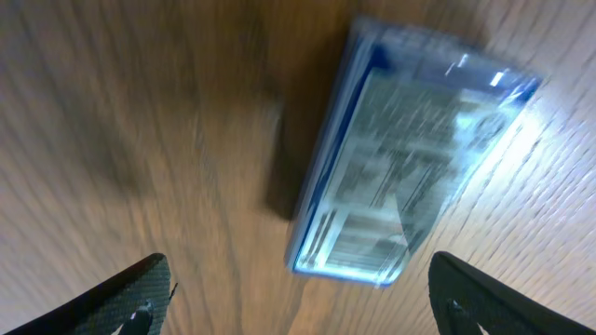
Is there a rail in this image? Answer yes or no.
No.
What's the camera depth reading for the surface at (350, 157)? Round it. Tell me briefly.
Estimated at 7 cm.
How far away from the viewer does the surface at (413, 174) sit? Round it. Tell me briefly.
Around 7 cm.
